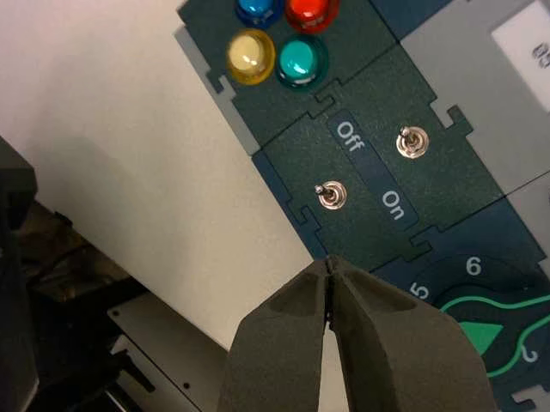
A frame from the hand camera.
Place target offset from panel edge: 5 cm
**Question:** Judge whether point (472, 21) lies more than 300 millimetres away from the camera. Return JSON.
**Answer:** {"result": false}

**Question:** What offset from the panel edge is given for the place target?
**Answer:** 5 cm

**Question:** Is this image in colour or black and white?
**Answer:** Colour

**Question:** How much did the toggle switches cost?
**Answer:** I can't tell from the photo what the toggle switches cost.

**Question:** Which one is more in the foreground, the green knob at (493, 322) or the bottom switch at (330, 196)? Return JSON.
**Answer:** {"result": "green knob"}

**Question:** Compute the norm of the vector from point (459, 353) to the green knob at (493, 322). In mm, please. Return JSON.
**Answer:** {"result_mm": 127}

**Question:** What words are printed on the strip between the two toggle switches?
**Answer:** The strip has the words Off and On printed on it.

